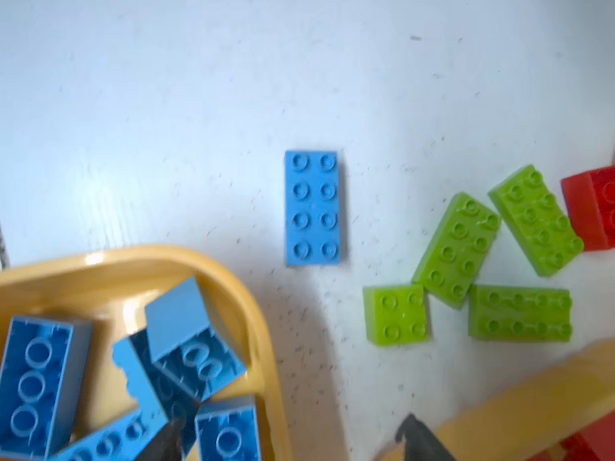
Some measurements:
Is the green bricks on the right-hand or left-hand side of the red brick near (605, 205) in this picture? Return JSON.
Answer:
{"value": "left"}
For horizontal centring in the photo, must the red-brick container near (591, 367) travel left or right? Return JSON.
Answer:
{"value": "left"}
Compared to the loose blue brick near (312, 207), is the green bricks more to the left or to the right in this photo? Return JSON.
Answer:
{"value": "right"}
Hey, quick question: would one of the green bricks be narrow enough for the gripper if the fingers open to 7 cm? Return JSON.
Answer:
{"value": true}
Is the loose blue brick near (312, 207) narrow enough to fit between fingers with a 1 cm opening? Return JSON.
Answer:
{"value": false}
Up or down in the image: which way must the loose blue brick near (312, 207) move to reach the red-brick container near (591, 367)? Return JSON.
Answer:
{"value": "down"}
